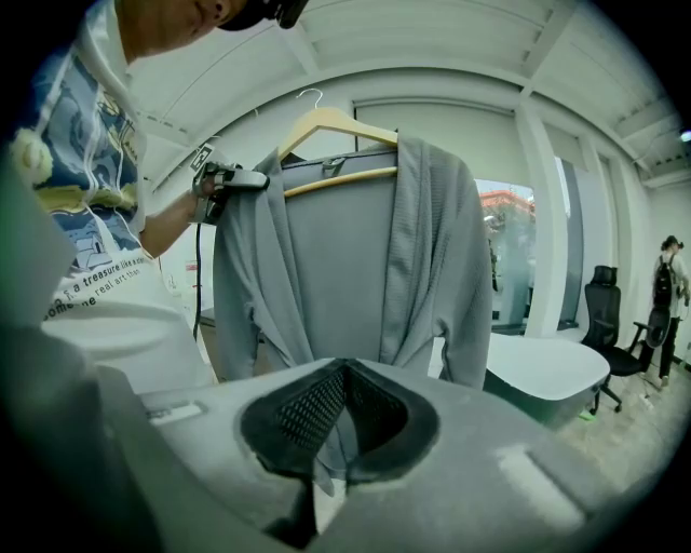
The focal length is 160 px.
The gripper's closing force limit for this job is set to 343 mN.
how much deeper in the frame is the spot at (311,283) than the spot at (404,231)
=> Close to 1.5 inches.
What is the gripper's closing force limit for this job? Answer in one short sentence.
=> The closing force limit is 343 mN.
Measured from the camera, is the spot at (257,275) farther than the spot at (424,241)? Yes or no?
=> Yes.
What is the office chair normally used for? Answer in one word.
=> Sitting
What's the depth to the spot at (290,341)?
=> The depth is 8.5 inches.
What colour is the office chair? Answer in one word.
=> Black
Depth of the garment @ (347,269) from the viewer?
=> The garment @ (347,269) sits about 8.5 inches away.
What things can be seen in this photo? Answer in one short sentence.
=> A cardigan on a hanger, two people, a table, an office chair, windows and part of a gripper are in view.
